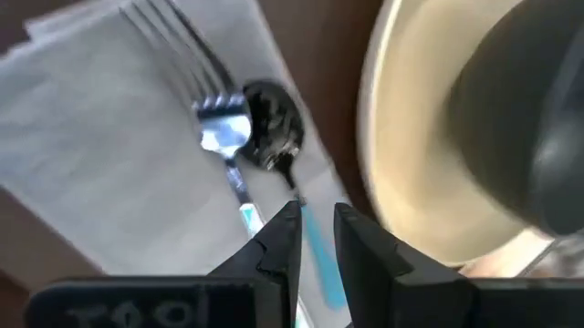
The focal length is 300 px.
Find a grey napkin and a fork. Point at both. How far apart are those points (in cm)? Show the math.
Grey napkin: pixel (108, 169), depth ≈ 12.0 cm
Fork: pixel (212, 96), depth ≈ 12.2 cm
Difference in the image plane ≈ 5.2 cm
Depth difference = 12.2 − 12.0 = 0.2 cm
Straight-line distance = √(difference in the image plane² + depth difference²) = √(5.2² + 0.2²) = 5.2 cm
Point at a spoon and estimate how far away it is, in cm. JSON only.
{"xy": [270, 150], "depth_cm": 13.8}
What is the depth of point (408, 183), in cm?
20.2
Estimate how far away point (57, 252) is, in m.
0.123
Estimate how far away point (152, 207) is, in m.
0.133
